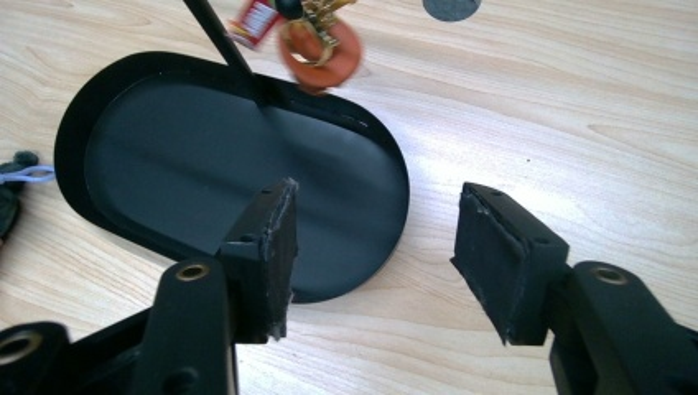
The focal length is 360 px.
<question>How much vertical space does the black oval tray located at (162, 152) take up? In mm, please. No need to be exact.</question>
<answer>24mm.</answer>
